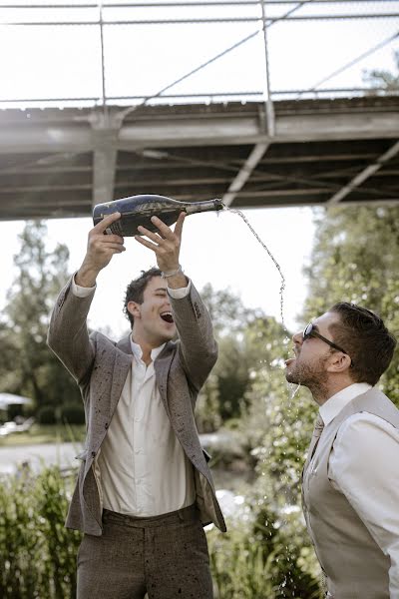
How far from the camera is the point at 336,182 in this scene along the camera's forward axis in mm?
8984

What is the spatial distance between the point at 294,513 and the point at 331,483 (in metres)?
3.73

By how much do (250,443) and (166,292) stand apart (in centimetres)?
1432

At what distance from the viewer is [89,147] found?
266 inches

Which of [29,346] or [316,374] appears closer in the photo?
[316,374]

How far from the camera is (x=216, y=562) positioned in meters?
5.27

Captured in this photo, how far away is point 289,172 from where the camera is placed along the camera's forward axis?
8344 mm

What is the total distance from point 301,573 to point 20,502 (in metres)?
2.10

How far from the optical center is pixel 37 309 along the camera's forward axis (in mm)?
45719

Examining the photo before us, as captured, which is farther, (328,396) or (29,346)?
(29,346)

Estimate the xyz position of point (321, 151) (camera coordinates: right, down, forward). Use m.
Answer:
(1.35, -1.64, 7.85)

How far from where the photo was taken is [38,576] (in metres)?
4.97

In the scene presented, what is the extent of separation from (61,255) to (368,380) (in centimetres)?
4412

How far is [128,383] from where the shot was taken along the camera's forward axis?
3143 millimetres

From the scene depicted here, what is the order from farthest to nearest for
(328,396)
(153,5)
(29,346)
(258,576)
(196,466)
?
(29,346) > (153,5) > (258,576) > (196,466) > (328,396)

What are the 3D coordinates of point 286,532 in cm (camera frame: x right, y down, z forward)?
(72, 191, 582)

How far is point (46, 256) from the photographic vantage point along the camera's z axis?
1786 inches

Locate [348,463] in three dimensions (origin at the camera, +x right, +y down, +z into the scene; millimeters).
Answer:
(416, 458, 1980)

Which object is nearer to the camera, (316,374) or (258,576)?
(316,374)

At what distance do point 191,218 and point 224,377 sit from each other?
92.8 feet

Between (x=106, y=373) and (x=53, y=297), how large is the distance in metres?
43.0

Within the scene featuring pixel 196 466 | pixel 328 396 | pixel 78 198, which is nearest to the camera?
pixel 328 396

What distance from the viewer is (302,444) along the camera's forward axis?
492cm
